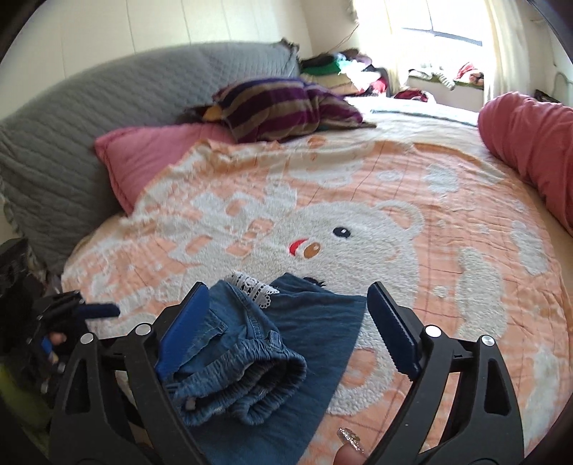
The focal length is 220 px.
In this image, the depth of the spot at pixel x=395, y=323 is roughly 7.9 centimetres.
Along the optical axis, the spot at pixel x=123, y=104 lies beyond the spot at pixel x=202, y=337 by 35.9 centimetres.
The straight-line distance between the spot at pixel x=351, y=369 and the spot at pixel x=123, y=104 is 97.0 centimetres.
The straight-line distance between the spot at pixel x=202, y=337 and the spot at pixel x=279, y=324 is 8.3 centimetres.
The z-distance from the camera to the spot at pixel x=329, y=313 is 21.9 centimetres.
